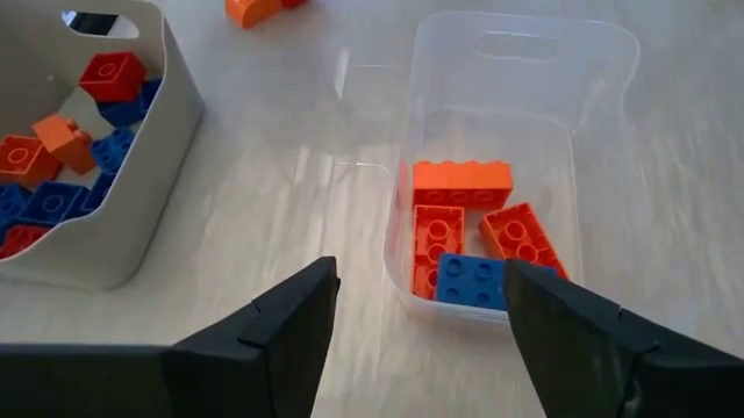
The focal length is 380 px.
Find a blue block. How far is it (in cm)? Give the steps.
Pixel: (58, 197)
Opposite edges: (28, 200), (80, 208)
Size in the image = √((80 - 28)² + (208 - 200)²) = 53 px
Physical size ≈ 3.6 cm
Depth = focal length × physical size / size in the image = 380 × 3.6 / 53 = 25.8 cm
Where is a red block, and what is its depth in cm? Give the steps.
Pixel: (114, 73)
Opposite edges: (112, 53), (112, 101)
Size in the image = 101 - 53 = 48 px
Physical size ≈ 3.8 cm
Depth = focal length × physical size / size in the image = 380 × 3.8 / 48 = 30.1 cm
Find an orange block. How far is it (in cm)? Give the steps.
Pixel: (65, 139)
Opposite edges: (54, 156), (79, 129)
Size in the image = √((79 - 54)² + (156 - 129)²) = 37 px
Physical size ≈ 2.6 cm
Depth = focal length × physical size / size in the image = 380 × 2.6 / 37 = 26.7 cm
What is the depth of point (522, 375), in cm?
22.6
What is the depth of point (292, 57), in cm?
34.8
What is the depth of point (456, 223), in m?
0.243
